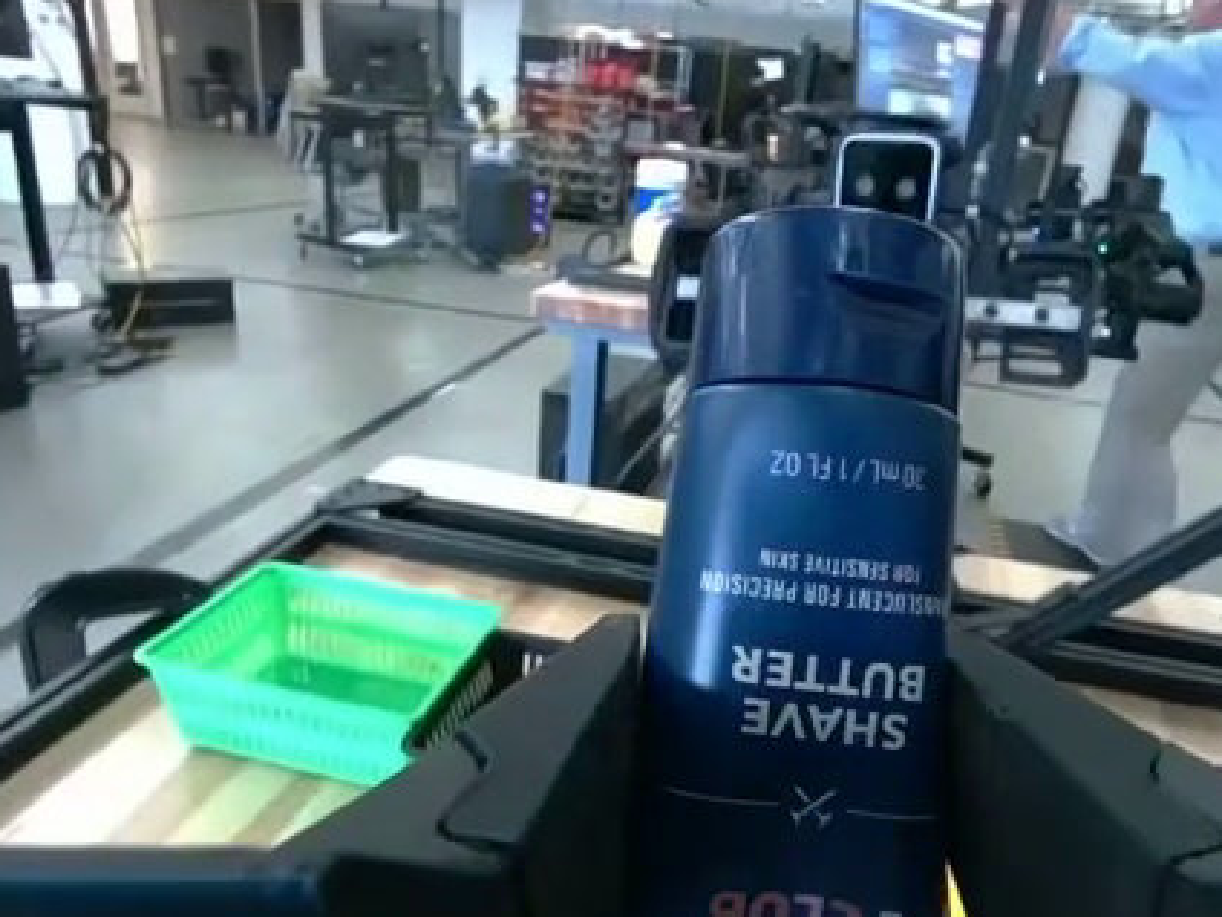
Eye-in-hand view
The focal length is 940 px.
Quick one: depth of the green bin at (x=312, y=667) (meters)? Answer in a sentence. Seen from the camera, the green bin at (x=312, y=667) lies at a depth of 0.558 m.
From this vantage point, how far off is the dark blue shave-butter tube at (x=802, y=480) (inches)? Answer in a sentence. The range from the camera to the dark blue shave-butter tube at (x=802, y=480) is 3.6 in.
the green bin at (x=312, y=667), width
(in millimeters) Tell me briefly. The green bin at (x=312, y=667) measures 161 mm across.
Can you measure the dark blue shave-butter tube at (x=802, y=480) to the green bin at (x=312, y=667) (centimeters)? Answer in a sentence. The real-world distance between the dark blue shave-butter tube at (x=802, y=480) and the green bin at (x=312, y=667) is approximately 53.2 cm.
